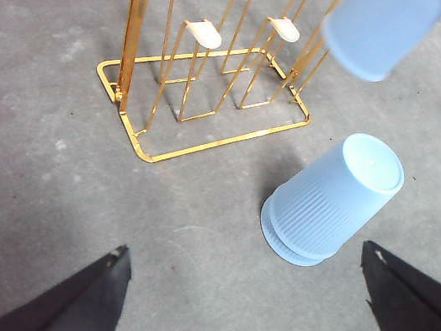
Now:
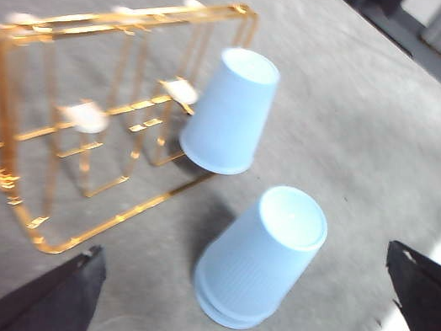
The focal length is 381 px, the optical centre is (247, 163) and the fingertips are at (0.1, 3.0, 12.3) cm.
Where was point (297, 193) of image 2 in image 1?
[378, 142]
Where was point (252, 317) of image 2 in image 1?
[312, 254]
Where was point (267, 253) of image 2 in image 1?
[342, 189]
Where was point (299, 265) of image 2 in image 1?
[370, 207]
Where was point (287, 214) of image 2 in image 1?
[367, 158]
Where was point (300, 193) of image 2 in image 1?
[380, 143]
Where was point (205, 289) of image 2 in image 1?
[272, 220]
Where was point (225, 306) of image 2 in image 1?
[288, 238]
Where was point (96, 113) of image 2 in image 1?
[215, 31]
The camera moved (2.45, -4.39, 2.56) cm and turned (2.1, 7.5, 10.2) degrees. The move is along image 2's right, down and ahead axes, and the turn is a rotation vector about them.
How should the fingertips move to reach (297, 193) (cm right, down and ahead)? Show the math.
Match in image 1: (378, 142)
Lens distortion: small
Without the rotation = (378, 142) rotated by (-2.1, -7.5, -10.2) degrees = (320, 139)
Parallax in y = 139 - 193 = -54 px
Pixels from centre = 139 - 163 = -24 px
Depth = (focal length * move down - pixels from centre * move ahead) / parallax = (381 * (-4.39) - (-24) * 2.56) / (-54) = (-1672.59 - (-61.44)) / (-54) = -1611.15 / (-54) = 29.8 cm
Right of the camera = (x - centre x) * depth / focal length = (297 - 247) * 29.8 / 381 = 3.9 cm
Down from the camera = (y - centre y) * depth / focal length = (193 - 163) * 29.8 / 381 = 2.3 cm
Offset = (right, down, depth) - fingertips = (3.9, 2.3, 29.8) - (0.1, 3.0, 12.3) = (3.8, -0.7, 17.5) cm
Between the fingers? no
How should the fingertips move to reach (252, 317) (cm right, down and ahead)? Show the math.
Match in image 1: (312, 254)
Lens distortion: small
Without the rotation = (312, 254) rotated by (-2.1, -7.5, -10.2) degrees = (278, 259)
Parallax in y = 259 - 317 = -58 px
Pixels from centre = 259 - 163 = 96 px
Depth = (focal length * move down - pixels from centre * move ahead) / parallax = (381 * (-4.39) - 96 * 2.56) / (-58) = (-1672.59 - 245.76) / (-58) = -1918.35 / (-58) = 33.1 cm
Right of the camera = (x - centre x) * depth / focal length = (252 - 247) * 33.1 / 381 = 0.4 cm
Down from the camera = (y - centre y) * depth / focal length = (317 - 163) * 33.1 / 381 = 13.4 cm
Offset = (right, down, depth) - fingertips = (0.4, 13.4, 33.1) - (0.1, 3.0, 12.3) = (0.3, 10.4, 20.8) cm
Between the fingers? no
